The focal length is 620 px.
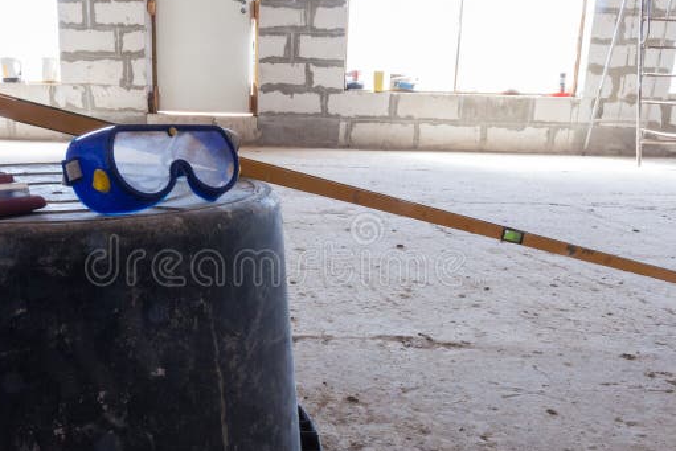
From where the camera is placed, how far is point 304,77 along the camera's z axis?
5.52m

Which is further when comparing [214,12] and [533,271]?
[214,12]

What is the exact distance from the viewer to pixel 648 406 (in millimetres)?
1143

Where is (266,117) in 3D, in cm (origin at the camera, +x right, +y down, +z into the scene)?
(-65, -97, 556)

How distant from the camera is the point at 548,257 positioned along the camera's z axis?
210 centimetres

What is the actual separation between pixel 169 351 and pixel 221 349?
0.21ft

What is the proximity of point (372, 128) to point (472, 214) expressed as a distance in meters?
3.24

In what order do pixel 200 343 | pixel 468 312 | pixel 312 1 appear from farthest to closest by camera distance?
pixel 312 1
pixel 468 312
pixel 200 343

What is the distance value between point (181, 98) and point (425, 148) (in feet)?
7.56

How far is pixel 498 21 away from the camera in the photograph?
20.3ft

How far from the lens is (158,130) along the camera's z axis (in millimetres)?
610

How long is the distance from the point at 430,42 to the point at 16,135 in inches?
156

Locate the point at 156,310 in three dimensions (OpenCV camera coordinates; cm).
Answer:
(-17, 8, 57)

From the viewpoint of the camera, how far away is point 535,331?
57.6 inches

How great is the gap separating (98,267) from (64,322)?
0.18ft

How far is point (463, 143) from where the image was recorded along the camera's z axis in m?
5.88

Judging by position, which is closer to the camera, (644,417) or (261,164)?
(261,164)

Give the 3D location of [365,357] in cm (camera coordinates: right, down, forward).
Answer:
(6, 27, 128)

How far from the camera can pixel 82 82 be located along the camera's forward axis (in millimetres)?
5374

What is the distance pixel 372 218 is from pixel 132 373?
200 centimetres

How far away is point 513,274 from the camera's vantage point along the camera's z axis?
191 cm

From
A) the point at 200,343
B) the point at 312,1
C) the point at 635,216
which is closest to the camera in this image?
the point at 200,343
